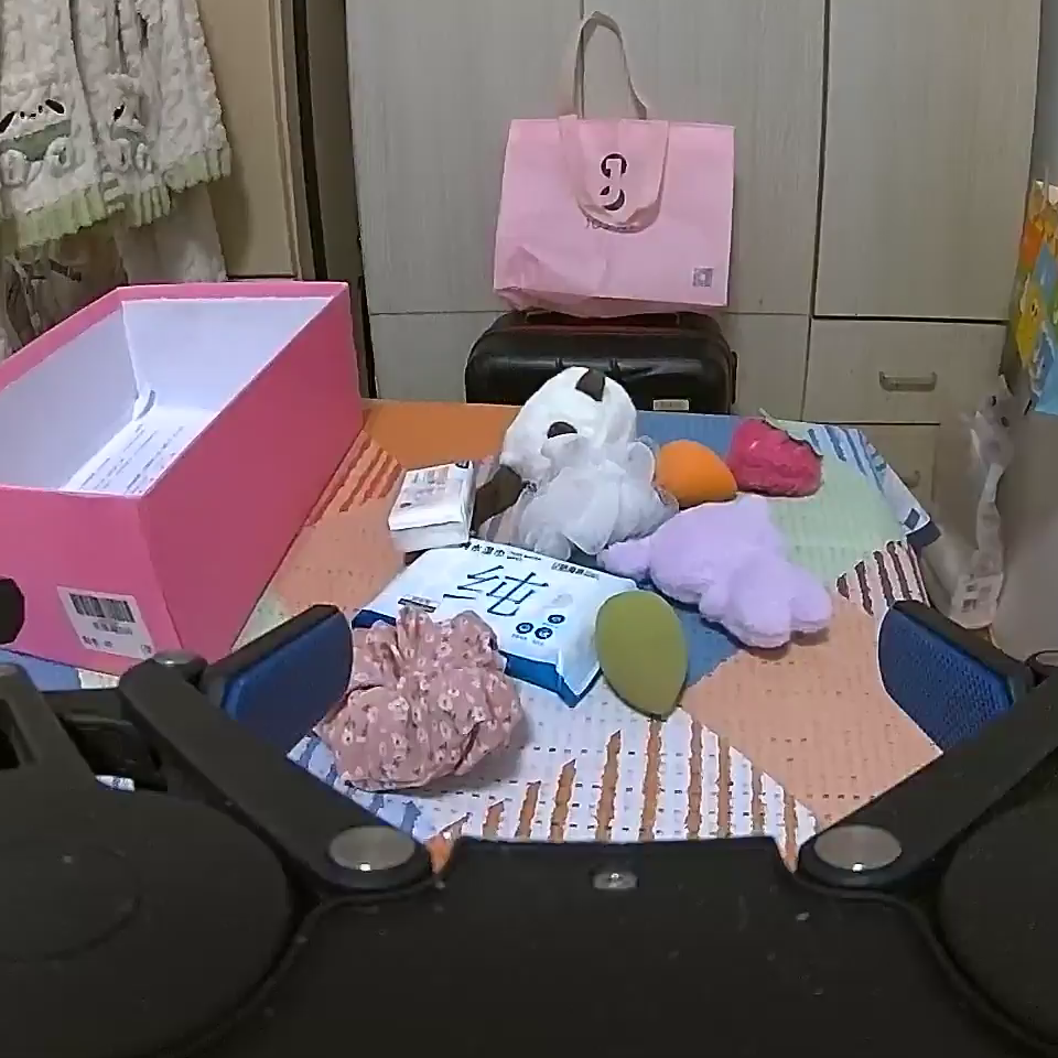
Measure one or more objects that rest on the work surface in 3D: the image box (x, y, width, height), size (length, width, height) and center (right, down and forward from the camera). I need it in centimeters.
- pink floral scrunchie: [320, 607, 202, 183]; [7.7, 6.9, 4.1]; [-4.2, 7.6, 33.2] cm
- green oval plush toy: [595, 592, 92, 125]; [3.9, 3.5, 3.8]; [4.9, 5.8, 35.5] cm

